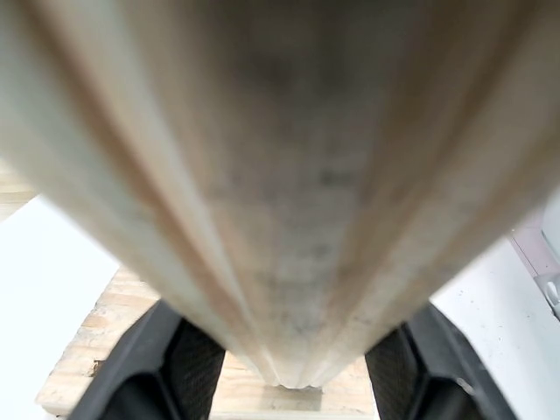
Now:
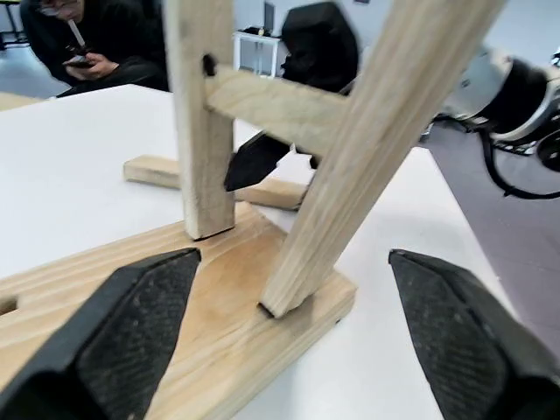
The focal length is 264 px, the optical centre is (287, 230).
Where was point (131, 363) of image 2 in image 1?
on the gripper
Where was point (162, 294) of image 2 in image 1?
on the gripper
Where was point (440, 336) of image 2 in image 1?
on the gripper
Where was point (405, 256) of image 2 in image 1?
on the gripper
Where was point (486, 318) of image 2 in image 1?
on the gripper
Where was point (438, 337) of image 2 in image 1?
on the gripper
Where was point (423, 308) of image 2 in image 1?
on the gripper
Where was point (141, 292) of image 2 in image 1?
on the gripper
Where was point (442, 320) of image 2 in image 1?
on the gripper
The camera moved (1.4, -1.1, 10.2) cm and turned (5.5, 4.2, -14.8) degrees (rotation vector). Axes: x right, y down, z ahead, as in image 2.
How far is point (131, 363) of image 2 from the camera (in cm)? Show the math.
In image 1: it moves with the camera, so can't triangulate
Depth ~ 6.0 cm
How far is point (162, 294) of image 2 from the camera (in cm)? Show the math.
In image 1: it moves with the camera, so can't triangulate
Depth ~ 7.3 cm
